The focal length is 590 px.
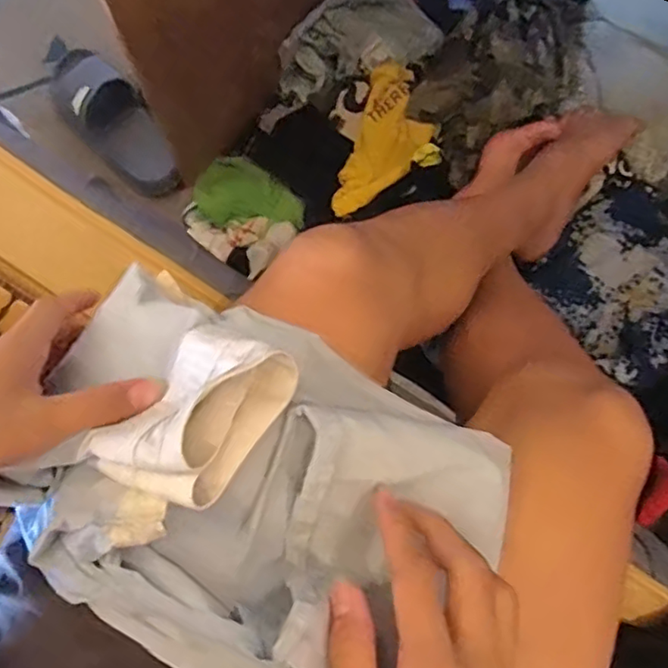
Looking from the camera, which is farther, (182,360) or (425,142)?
(425,142)

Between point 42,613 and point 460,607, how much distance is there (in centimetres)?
22.3

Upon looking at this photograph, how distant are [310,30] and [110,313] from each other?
2.377 ft

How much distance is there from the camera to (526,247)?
0.764m

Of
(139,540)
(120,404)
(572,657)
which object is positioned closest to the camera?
(139,540)

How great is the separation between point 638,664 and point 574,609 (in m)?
0.080

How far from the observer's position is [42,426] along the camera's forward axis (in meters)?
0.299

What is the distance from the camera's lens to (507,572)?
366 mm

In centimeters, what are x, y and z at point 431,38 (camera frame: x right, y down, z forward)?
(15.8, -48.3, 98.2)

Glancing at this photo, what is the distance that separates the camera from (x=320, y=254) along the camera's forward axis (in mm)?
389

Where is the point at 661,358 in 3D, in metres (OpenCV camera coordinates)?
(0.388, 0.029, 0.711)

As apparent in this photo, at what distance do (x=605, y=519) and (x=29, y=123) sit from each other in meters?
1.067

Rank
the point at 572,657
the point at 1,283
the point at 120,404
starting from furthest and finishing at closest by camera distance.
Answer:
the point at 1,283, the point at 572,657, the point at 120,404

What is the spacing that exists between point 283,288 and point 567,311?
0.550 m

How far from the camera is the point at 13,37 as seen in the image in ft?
3.720

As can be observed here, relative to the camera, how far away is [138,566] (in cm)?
29.3

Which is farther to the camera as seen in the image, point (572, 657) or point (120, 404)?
point (572, 657)

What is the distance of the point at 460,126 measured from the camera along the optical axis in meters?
0.835

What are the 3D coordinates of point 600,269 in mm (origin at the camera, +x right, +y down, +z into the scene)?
(348, -84, 784)

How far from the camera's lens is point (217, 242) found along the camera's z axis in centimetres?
94.8

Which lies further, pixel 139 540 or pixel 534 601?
pixel 534 601

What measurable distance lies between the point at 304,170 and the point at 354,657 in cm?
74.7

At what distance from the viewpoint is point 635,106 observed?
818 mm
